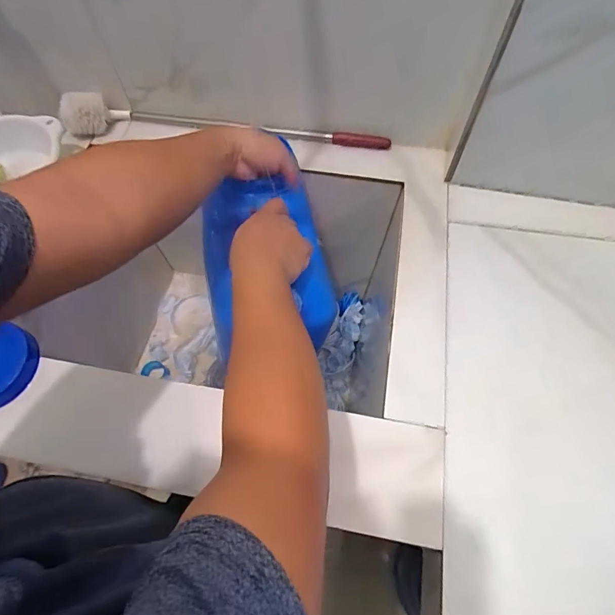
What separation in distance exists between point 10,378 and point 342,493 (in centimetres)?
45.8

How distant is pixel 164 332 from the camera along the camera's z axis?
1.002 metres

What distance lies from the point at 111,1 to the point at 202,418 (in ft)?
2.087

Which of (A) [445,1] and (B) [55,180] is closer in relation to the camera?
(B) [55,180]

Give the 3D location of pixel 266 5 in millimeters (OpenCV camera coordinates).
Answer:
(-58, -429, 563)

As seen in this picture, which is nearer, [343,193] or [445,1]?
[445,1]

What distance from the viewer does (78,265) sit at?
330mm

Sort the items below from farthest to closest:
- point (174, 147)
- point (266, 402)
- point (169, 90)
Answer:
point (169, 90)
point (174, 147)
point (266, 402)

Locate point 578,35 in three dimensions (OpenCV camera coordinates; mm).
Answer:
(302, -304, 452)

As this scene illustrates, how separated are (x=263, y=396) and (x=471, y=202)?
54.2 centimetres

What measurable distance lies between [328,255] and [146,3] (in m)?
0.550

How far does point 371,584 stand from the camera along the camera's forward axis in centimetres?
115.7

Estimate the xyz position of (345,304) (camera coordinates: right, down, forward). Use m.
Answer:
(0.094, -0.007, 1.007)

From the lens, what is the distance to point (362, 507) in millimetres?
466

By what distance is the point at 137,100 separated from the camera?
757 millimetres

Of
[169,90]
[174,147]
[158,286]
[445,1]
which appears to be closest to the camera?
[174,147]

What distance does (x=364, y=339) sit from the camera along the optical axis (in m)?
0.957

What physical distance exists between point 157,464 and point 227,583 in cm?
33.5

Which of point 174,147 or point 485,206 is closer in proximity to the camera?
point 174,147

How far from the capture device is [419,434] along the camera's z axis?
1.645 feet

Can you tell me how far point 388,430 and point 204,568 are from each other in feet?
1.127

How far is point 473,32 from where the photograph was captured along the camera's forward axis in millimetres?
603

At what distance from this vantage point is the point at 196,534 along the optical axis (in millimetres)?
217
